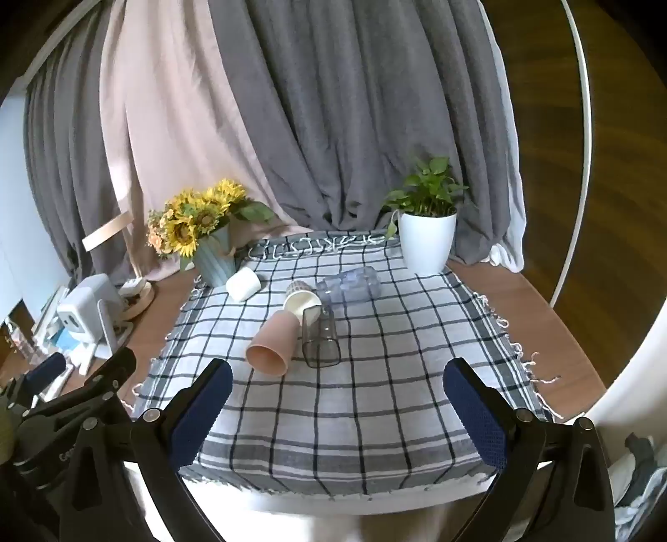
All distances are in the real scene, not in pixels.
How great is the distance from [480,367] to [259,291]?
20.08 inches

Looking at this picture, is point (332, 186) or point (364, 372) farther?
point (332, 186)

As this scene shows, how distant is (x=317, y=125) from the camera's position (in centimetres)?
54.8

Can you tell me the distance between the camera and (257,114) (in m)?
0.533

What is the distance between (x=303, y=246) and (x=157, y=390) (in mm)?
544

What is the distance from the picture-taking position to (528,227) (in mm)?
497

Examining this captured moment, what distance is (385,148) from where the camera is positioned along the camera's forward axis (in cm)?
61.4

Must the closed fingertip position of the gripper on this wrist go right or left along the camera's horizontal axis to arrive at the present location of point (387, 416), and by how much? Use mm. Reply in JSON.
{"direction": "right", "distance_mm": 70}

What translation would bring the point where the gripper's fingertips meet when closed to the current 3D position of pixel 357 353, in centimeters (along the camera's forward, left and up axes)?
(29.8, -3.4, -7.9)

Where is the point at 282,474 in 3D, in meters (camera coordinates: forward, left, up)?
(0.266, 0.072, -0.247)

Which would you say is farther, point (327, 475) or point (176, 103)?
point (176, 103)

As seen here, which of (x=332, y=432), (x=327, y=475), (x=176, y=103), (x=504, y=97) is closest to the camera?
(x=327, y=475)

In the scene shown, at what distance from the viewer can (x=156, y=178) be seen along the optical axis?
565 millimetres

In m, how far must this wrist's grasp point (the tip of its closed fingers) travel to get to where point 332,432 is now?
0.246

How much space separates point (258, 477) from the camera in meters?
0.269

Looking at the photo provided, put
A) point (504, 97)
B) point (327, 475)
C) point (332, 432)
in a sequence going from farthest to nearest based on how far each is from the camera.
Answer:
point (504, 97) > point (332, 432) > point (327, 475)

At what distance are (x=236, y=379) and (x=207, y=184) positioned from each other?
54.9 cm

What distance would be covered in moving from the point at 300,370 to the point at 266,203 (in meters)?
0.503

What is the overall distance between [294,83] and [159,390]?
73.3cm

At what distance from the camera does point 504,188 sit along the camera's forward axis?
1.567ft

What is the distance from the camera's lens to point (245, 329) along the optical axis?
50.7 cm

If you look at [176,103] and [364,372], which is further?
[176,103]

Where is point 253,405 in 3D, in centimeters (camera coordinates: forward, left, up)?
(35.7, 13.1, -18.7)

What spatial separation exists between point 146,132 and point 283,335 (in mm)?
700

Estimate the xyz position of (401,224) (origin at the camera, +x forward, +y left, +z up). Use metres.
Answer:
(0.556, -0.146, 0.139)

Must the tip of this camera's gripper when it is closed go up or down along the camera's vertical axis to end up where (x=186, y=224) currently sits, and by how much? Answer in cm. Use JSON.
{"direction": "up", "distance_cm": 17.3}

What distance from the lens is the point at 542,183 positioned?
404mm
